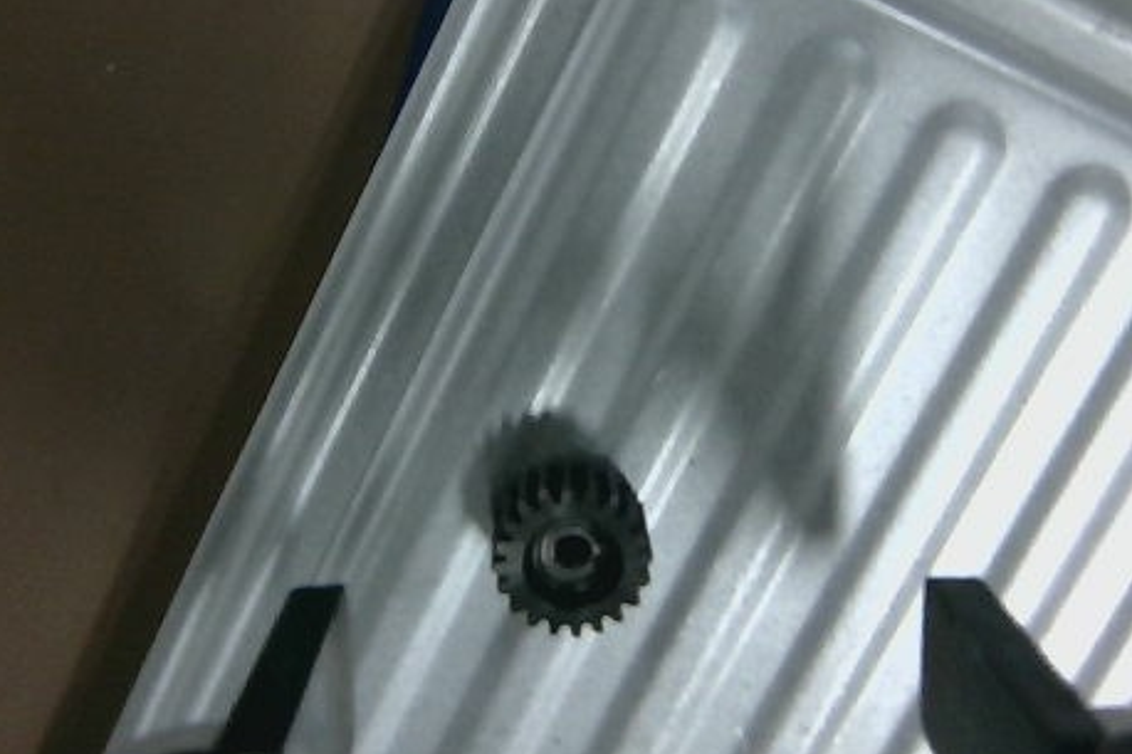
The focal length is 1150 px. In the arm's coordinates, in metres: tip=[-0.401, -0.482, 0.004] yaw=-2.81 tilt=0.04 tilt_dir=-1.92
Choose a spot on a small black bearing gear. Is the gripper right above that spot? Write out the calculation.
Small black bearing gear: pixel (572, 545)
Where the gripper would land: (630, 626)
Gap right in the picture ≈ -0.007 m
Gap up in the picture ≈ 0.010 m
Picture right, in the arm's axes = (cos(yaw), sin(yaw)) = (cos(-2.81), sin(-2.81)) = (-0.946, -0.326)
Picture up, in the arm's axes = (-sin(yaw), cos(yaw)) = (0.326, -0.946)
Move = gap right × picture right + gap up × picture up = -0.007 × (-0.946, -0.326) + 0.010 × (0.326, -0.946) = (0.010, -0.007) m
New position = tip + move = (-0.401, -0.482) + (0.010, -0.007) = (-0.391, -0.489) m
Length of the move = √(0.010² + (-0.007)²) = 0.012 m
Lined up (within 0.02 m)? 0.012 < 0.02, so yes
